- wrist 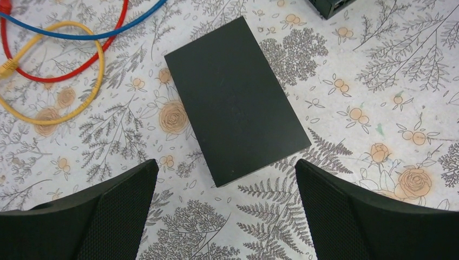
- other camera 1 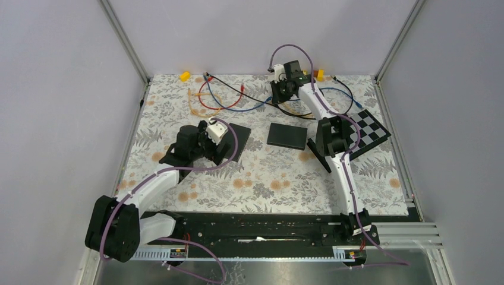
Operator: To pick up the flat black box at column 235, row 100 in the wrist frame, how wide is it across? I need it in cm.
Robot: 9.8 cm
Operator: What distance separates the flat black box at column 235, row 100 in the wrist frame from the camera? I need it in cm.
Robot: 23.8 cm
